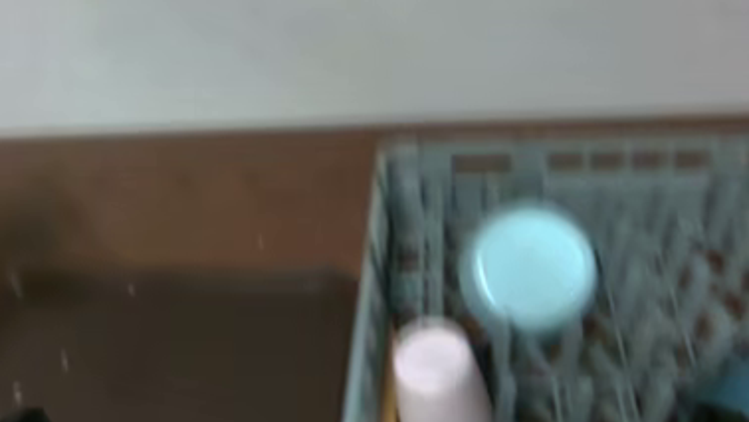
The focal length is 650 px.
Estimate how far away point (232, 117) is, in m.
0.87
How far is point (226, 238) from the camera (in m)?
0.72
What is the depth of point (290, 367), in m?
0.59
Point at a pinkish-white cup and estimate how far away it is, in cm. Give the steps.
Position in the image: (442, 393)
Edges: (397, 393), (484, 386)
Size in the image = √((484 − 397)² + (393 − 386)²) = 87 px
Physical size ≈ 6.3 cm
Distance from the camera = focal length × physical size ÷ size in the image = 650 × 6.3 ÷ 87 = 47.1 cm
